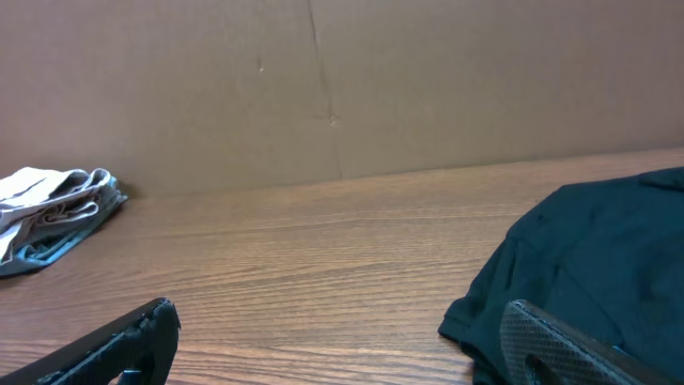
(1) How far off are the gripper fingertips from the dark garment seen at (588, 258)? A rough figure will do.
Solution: Looks like 32 centimetres.
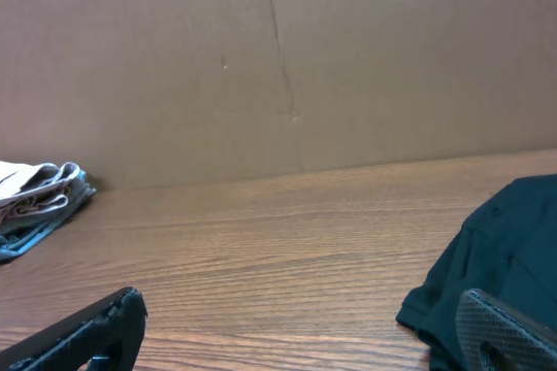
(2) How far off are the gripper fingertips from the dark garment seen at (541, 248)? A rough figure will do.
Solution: Looks like 32 centimetres.
